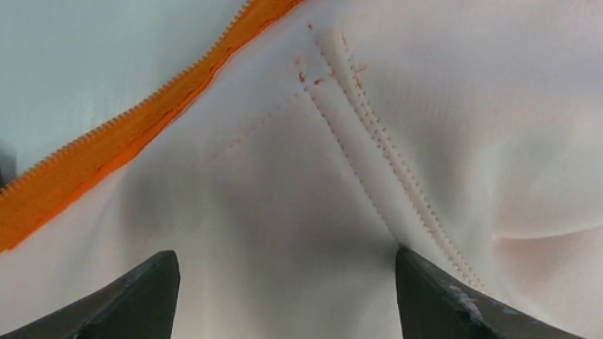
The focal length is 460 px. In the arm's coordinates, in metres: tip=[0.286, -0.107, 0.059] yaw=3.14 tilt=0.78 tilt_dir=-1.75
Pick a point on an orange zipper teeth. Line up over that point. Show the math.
Orange zipper teeth: pixel (61, 178)
Where the gripper would land: (282, 256)
Gap right in the image: about -0.077 m
Gap up in the image: about 0.027 m
Image right, in the arm's axes = (cos(yaw), sin(yaw)) = (cos(3.14), sin(3.14)) = (-1.000, 0.002)
Image up, in the arm's axes = (-sin(yaw), cos(yaw)) = (-0.002, -1.000)
Move = gap right * image right + gap up * image up = -0.077 * (-1.000, 0.002) + 0.027 * (-0.002, -1.000) = (0.077, -0.027) m
Target = tip + move = (0.286, -0.107) + (0.077, -0.027) = (0.363, -0.134) m
Length of the move = sqrt(0.077^2 + (-0.027)^2) = 0.082 m
Lined up before the move (within 0.02 m)? 0.082 >= 0.02, so no
